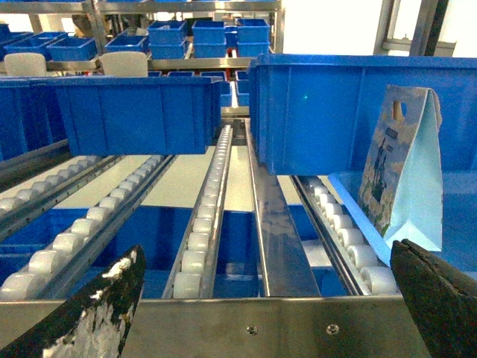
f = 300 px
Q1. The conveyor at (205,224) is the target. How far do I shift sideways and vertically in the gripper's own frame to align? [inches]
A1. 2.2 left, 6.2 down

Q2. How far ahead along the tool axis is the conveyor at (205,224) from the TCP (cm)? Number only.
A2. 21.9

